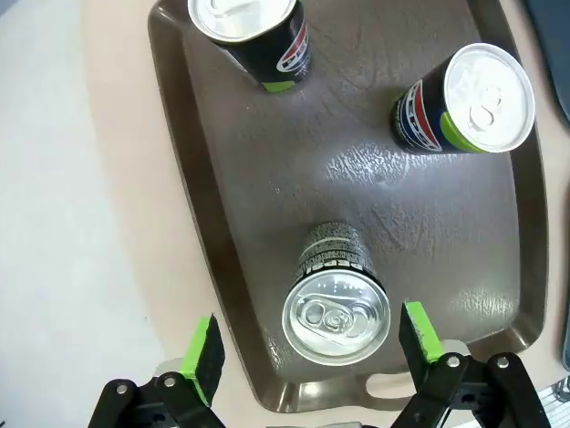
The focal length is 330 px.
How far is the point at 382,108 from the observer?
240 millimetres

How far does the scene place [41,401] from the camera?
366mm

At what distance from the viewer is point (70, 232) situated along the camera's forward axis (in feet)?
0.950

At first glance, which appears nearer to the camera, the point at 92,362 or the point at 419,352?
the point at 419,352

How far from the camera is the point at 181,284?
0.940ft

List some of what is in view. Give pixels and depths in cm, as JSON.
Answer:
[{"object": "Pepsi can", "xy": [336, 304], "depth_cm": 14.8}]

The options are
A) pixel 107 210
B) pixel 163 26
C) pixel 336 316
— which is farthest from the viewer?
pixel 107 210

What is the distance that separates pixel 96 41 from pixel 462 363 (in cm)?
35.8

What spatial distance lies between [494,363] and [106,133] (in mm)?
318

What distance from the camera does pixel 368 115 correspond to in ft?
0.794

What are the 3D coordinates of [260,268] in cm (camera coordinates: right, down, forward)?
(-2.1, 4.6, 27.4)

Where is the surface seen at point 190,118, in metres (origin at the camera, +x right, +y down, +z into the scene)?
(-0.075, -0.077, 0.248)

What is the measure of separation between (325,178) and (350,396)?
203 millimetres

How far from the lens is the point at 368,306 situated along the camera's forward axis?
14.6 cm

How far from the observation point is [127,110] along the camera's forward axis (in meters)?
0.260

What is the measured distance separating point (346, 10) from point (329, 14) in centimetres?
1.4

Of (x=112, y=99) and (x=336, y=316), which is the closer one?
(x=336, y=316)

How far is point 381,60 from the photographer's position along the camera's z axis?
0.763 feet
